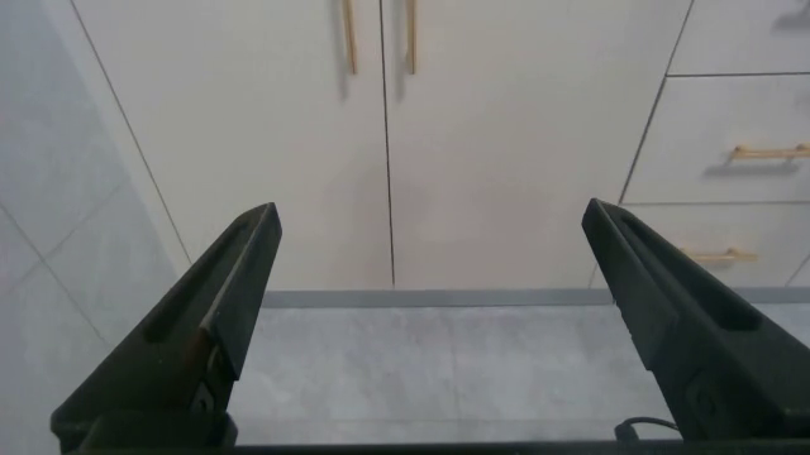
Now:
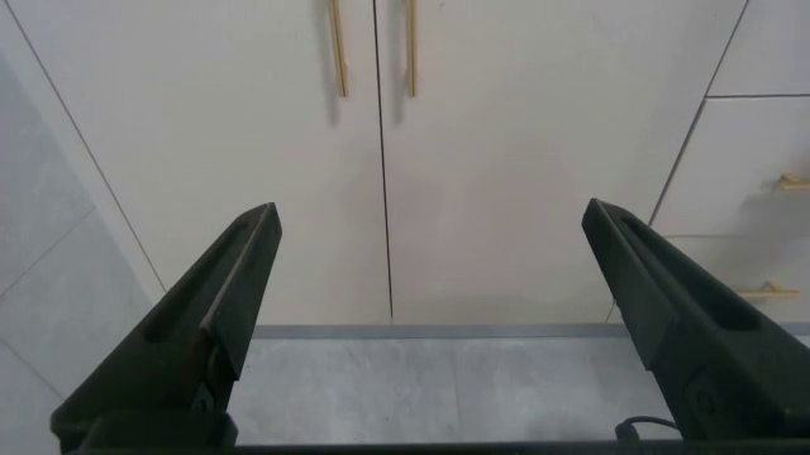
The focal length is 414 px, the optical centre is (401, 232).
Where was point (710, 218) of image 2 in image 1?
[677, 187]
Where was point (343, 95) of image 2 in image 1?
[353, 73]
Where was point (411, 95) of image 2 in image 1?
[412, 73]
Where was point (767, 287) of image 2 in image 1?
[731, 253]
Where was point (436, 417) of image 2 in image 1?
[433, 374]
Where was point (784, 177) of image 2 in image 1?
[738, 149]
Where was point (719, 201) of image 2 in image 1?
[684, 171]
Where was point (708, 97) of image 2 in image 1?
[668, 76]
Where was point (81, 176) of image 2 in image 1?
[119, 148]
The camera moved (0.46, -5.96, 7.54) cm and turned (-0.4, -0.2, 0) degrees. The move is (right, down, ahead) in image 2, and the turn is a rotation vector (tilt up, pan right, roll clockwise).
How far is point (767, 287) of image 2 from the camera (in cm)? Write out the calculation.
In image 1: (731, 253)
Lens distortion: too large to triangulate
Depth: about 69.5 cm
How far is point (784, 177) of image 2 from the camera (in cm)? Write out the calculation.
In image 1: (738, 149)
Lens distortion: too large to triangulate
Depth: about 56.2 cm
